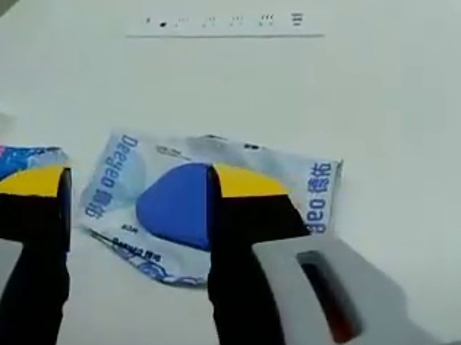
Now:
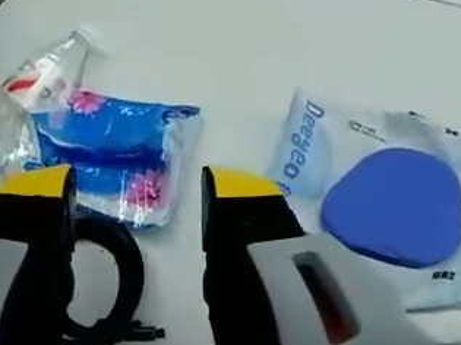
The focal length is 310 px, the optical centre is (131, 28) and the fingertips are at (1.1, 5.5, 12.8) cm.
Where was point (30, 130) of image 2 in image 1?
out of view
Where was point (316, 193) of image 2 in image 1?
[131, 200]
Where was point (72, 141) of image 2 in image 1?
out of view
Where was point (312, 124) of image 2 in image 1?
[126, 151]
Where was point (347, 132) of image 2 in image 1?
[156, 155]
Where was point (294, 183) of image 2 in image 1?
[113, 191]
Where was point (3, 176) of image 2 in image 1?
out of view
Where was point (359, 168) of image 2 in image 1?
[162, 180]
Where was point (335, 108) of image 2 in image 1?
[146, 138]
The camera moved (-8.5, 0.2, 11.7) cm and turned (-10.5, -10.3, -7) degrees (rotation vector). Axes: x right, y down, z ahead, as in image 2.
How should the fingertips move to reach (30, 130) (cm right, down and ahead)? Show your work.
In image 1: out of view, so can't triangulate
Depth ≈ 25.4 cm
Right of the camera ≈ -9.0 cm
Down from the camera ≈ 9.1 cm
Offset = (right, down, depth) - fingertips = (-9.0, 9.1, 25.4) - (1.1, 5.5, 12.8) = (-10.1, 3.6, 12.6) cm
If I closed now, would that point be between the fingertips? no
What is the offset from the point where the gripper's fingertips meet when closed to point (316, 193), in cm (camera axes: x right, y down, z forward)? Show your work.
In image 1: (131, 200)
Lens distortion: too large to triangulate
Depth ≈ 14.7 cm
Right of the camera ≈ 11.5 cm
Down from the camera ≈ 10.3 cm
Offset = (right, down, depth) - fingertips = (11.5, 10.3, 14.7) - (1.1, 5.5, 12.8) = (10.4, 4.8, 1.9) cm
If I closed now, would that point be between the fingertips? no
